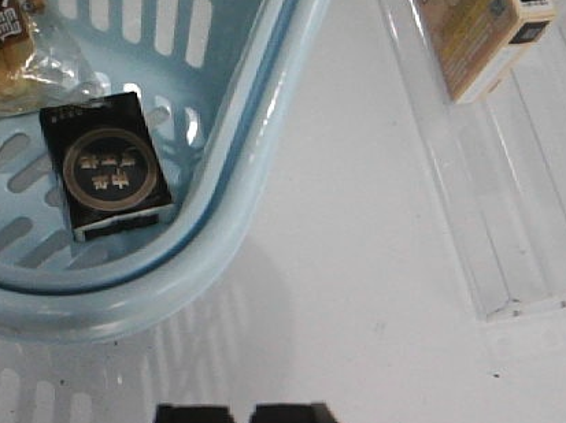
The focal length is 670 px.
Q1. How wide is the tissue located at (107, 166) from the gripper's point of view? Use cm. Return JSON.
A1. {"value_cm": 5.4}

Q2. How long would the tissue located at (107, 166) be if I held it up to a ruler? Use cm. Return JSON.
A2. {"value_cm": 7.5}

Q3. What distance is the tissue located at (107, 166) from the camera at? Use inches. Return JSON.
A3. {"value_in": 14.3}

